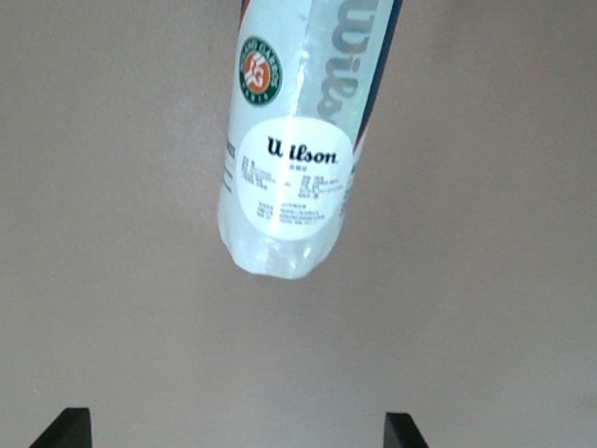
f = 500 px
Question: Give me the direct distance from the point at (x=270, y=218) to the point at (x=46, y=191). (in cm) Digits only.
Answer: 17.9

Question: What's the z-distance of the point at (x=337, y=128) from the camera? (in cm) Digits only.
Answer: 23.7

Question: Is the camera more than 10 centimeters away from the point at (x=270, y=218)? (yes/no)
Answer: yes

